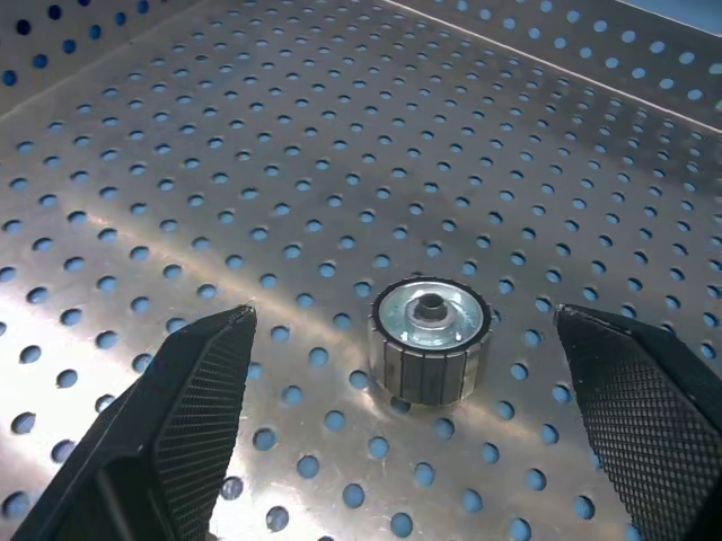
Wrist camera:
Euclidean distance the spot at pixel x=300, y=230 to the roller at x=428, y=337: 0.099 m
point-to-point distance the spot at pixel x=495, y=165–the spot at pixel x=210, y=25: 0.227 m
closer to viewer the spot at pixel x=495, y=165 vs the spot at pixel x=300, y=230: the spot at pixel x=300, y=230
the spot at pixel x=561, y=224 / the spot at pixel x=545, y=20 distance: 0.172 m
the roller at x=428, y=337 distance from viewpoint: 0.156 m
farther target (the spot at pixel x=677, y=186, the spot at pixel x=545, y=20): the spot at pixel x=545, y=20
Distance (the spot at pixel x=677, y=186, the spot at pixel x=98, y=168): 0.334 m
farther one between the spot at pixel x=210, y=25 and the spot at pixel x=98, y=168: the spot at pixel x=210, y=25
